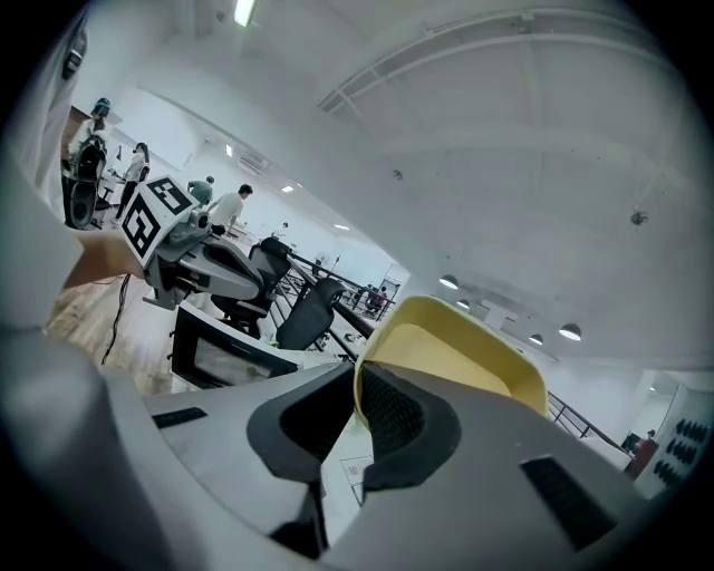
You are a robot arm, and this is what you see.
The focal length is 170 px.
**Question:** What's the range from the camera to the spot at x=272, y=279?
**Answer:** Roughly 1.81 meters from the viewpoint.

